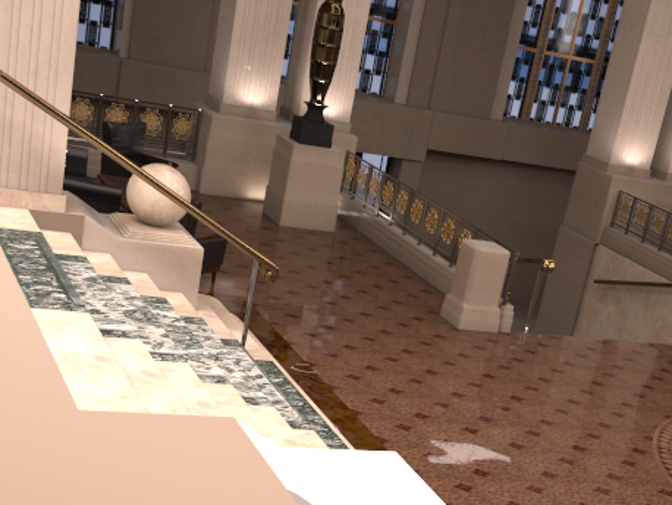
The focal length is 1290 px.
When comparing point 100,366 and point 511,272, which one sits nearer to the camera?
point 100,366

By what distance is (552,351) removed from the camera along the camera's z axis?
41.4 feet

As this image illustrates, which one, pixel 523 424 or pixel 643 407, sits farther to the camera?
pixel 643 407

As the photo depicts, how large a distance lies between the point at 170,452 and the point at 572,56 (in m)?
22.1

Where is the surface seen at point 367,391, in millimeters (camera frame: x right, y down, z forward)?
(248, 1093, 10337)

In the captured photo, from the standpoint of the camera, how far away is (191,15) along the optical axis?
2335cm

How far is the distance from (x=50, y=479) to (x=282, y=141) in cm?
1099

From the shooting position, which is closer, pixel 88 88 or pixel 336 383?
pixel 336 383

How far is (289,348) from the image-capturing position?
1107cm

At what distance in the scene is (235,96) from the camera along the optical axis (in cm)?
1696

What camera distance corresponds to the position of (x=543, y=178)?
26.9 meters

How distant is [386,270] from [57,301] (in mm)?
7212

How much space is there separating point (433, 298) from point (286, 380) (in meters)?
4.31

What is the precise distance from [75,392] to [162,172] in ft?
14.1

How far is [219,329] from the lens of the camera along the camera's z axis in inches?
401

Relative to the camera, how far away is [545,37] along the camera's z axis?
26399 millimetres

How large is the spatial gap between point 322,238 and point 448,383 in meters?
4.97

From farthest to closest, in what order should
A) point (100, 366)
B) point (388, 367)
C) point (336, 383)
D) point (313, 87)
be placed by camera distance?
point (313, 87) → point (388, 367) → point (336, 383) → point (100, 366)

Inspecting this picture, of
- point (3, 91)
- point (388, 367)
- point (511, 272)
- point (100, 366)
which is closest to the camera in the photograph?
point (100, 366)

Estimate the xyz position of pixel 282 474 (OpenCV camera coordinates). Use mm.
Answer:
(-251, 1009, 5897)

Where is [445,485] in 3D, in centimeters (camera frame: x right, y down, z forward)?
(74, 156, 866)

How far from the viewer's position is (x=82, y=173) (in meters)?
14.4

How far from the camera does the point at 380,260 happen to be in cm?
1508
